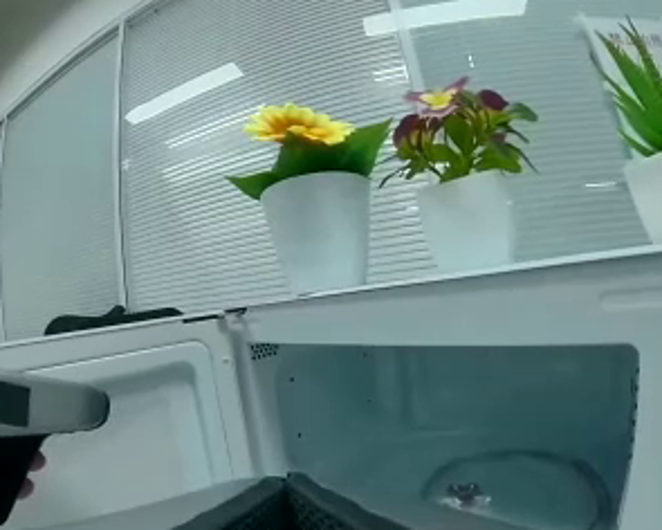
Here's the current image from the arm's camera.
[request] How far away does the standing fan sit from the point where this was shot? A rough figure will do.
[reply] I'd need a view that shows the standing fan, and this one doesn't.
